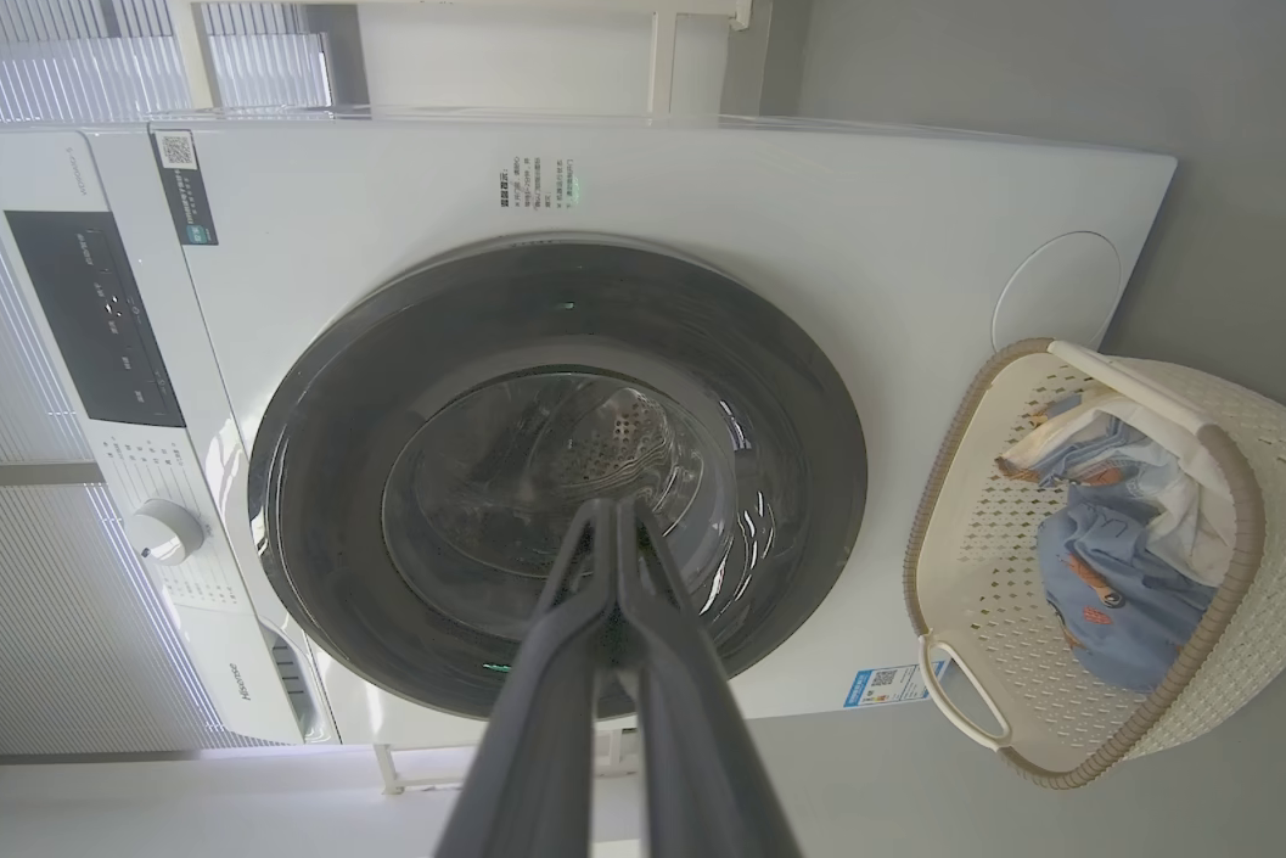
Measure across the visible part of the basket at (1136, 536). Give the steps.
Actual span ~ 28.8 cm
Opposite edges: (1013, 764), (1221, 380)
Span in pixels = sqrt((1221 - 1013)**2 + (764 - 380)**2) = 437 px
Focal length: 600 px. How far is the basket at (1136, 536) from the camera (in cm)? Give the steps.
Distance = focal length * actual span / span in pixels = 600 * 28.8 / 437 = 39.5 cm
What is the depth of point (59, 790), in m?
1.554
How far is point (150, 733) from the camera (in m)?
1.629
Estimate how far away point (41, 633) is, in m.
1.426
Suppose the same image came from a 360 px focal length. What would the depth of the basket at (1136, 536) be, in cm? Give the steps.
Distance = focal length * actual span / span in pixels = 360 * 28.8 / 437 = 23.7 cm
